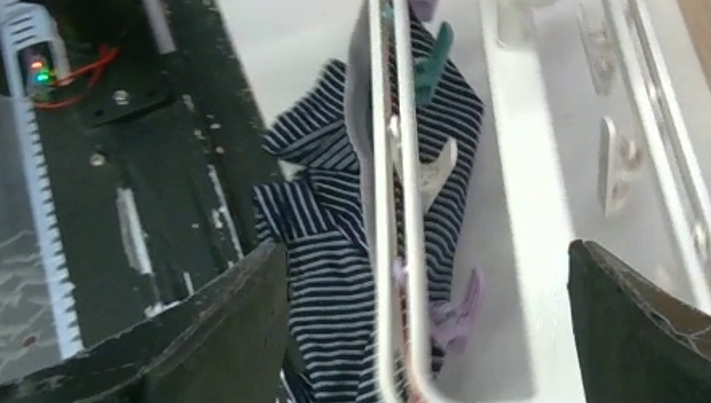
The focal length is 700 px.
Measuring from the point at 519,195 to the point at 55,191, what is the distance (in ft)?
1.229

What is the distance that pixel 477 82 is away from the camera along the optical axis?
1.706ft

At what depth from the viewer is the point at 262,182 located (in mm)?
511

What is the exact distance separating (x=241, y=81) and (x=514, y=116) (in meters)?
0.314

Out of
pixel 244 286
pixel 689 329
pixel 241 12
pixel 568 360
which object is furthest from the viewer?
pixel 241 12

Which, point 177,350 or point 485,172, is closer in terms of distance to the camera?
point 177,350

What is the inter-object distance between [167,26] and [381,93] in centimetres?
34.7

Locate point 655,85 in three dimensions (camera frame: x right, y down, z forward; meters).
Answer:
(0.131, -0.050, 0.289)

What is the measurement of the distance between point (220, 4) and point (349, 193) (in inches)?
8.80

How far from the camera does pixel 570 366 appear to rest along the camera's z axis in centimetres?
23.2

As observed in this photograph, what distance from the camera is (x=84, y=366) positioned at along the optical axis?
0.289 ft

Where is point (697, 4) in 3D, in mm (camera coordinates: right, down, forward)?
(259, -150, 495)

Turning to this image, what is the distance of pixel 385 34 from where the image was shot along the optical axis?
0.329 m

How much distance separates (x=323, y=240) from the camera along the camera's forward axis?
475 millimetres

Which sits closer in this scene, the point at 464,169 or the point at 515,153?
the point at 515,153

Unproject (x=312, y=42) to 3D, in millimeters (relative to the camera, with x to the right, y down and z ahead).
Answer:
(-34, -128, 562)

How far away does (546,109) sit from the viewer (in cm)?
28.9

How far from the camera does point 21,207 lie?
52.1 centimetres

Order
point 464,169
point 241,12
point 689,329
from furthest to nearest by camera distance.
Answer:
1. point 241,12
2. point 464,169
3. point 689,329

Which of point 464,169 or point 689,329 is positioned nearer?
point 689,329

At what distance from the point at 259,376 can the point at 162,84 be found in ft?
1.520

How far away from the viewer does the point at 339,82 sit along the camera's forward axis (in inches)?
20.40

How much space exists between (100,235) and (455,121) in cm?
25.7
